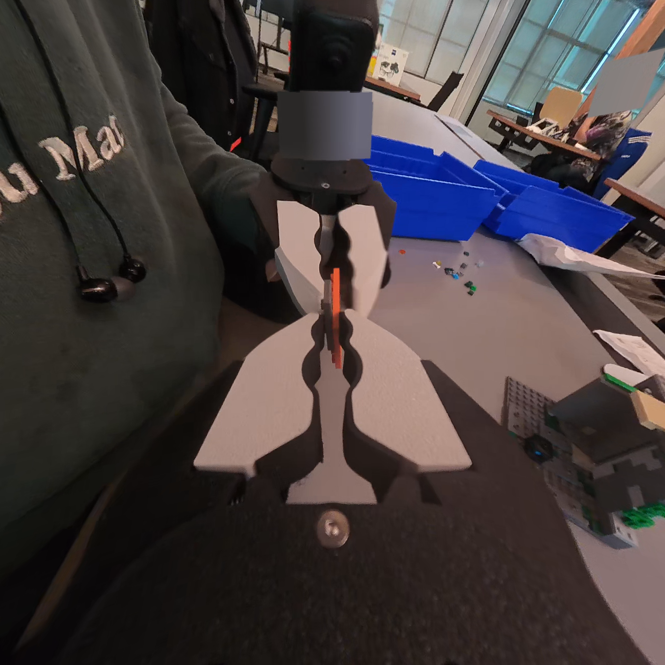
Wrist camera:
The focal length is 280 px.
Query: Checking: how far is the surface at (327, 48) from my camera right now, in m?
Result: From the viewpoint of this photo, the surface at (327, 48) is 0.147 m away.
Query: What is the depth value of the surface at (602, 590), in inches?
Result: In this image, the depth of the surface at (602, 590) is roughly 7.8 in.
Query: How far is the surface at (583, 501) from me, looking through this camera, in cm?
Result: From the viewpoint of this photo, the surface at (583, 501) is 23.6 cm away.
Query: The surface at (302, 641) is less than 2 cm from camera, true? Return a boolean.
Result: false
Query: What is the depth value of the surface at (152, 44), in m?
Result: In this image, the depth of the surface at (152, 44) is roughly 0.874 m.
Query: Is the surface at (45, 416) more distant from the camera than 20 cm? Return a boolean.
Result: false
